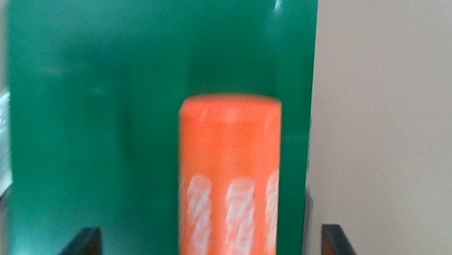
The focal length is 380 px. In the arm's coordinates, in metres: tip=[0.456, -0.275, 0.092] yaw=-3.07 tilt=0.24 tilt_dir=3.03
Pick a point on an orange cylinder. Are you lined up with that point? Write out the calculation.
Orange cylinder: pixel (230, 198)
Going straight down, the gripper lands at: (214, 235)
Gap right in the picture ≈ 0.007 m
Gap up in the picture ≈ 0.019 m
Picture right, in the arm's axes = (cos(yaw), sin(yaw)) = (cos(-3.07), sin(-3.07)) = (-0.997, -0.072)
Picture up, in the arm's axes = (-sin(yaw), cos(yaw)) = (0.072, -0.997)
Move = gap right * picture right + gap up * picture up = 0.007 * (-0.997, -0.072) + 0.019 * (0.072, -0.997) = (-0.006, -0.019) m
Goal = tip + move = (0.456, -0.275) + (-0.006, -0.019) = (0.450, -0.294) m
Distance to move = sqrt((-0.006)^2 + (-0.019)^2) = 0.01992 m
Lined up (within 0.02 m)? 0.01992 < 0.02, so yes
